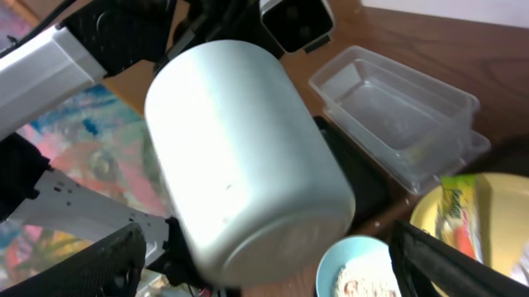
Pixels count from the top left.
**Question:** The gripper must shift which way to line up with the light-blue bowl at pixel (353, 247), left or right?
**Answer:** Right

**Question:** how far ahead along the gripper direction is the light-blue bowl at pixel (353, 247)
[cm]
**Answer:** 22.2 centimetres

